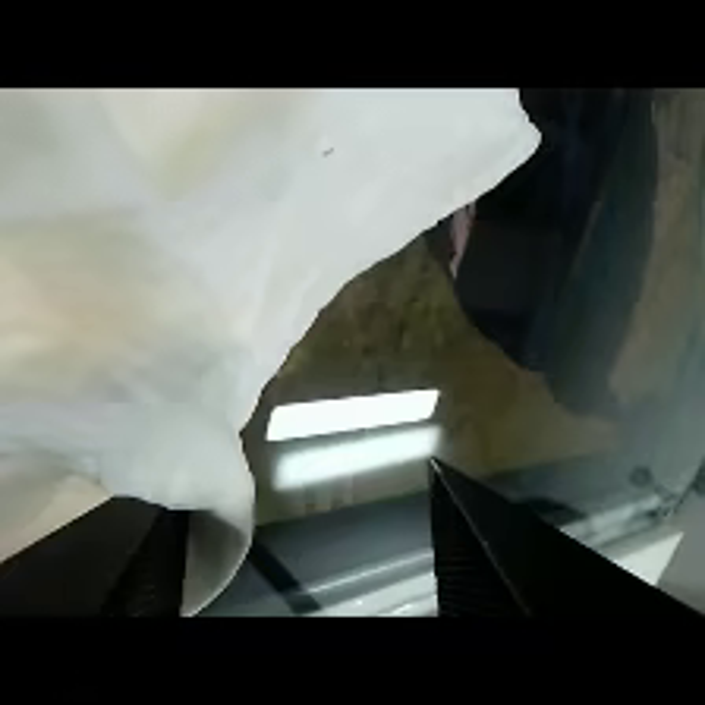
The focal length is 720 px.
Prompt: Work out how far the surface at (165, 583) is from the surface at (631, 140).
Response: 0.292 m

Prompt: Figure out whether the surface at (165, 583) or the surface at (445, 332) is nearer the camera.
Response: The surface at (165, 583)

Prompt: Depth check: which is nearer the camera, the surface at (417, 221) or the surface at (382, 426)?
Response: The surface at (417, 221)

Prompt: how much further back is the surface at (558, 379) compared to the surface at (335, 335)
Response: 0.126 m

